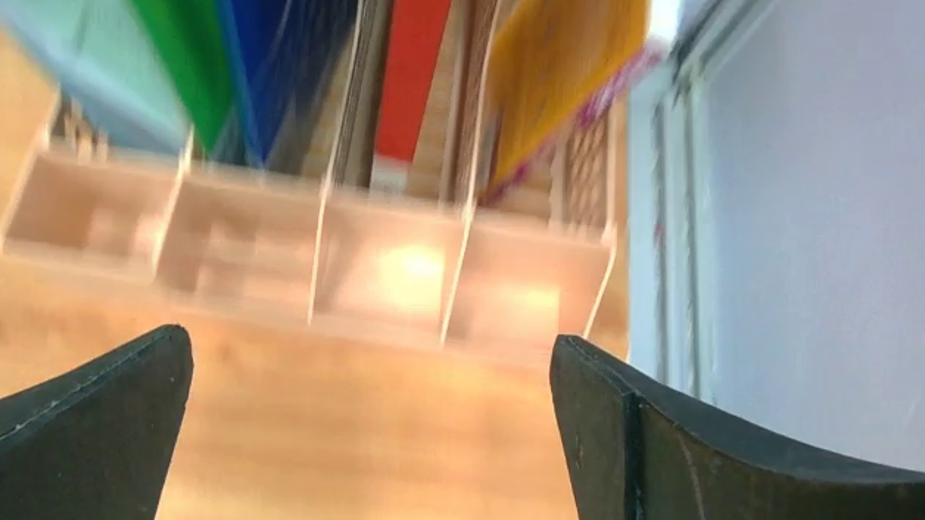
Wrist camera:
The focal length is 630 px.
If I exchange the positions of the yellow booklet @ <588, 31> and the book @ <410, 27>, which way does the yellow booklet @ <588, 31> travel in this photo, left or right?
=> Left.
To guard the yellow booklet @ <588, 31> against a sideways collision with the book @ <410, 27>, on which side of the yellow booklet @ <588, 31> should a bumper go, right or left?
=> Left.
